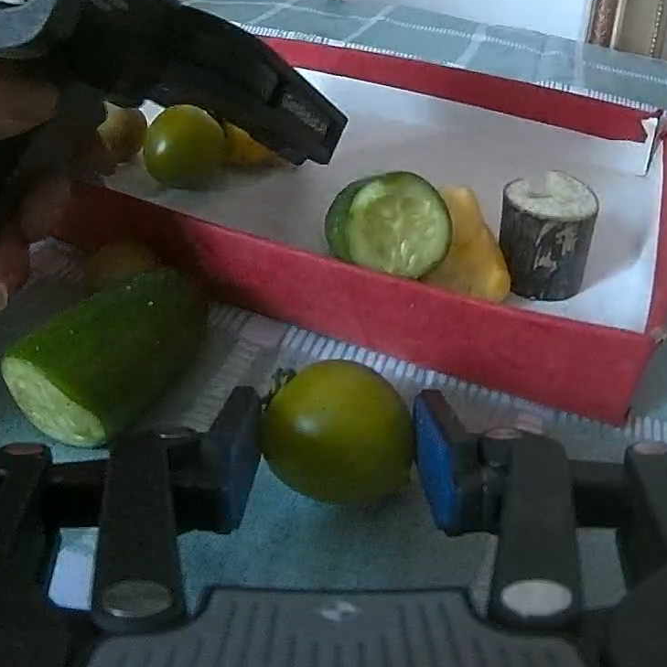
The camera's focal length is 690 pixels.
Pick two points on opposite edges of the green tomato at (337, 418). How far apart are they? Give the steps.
True span ~ 3.1 cm
Opposite edges: (337, 360), (337, 503)
Span in the image = 503 - 360 = 143 px
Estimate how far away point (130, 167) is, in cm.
30.8
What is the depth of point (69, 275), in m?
0.239
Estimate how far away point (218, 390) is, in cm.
19.6
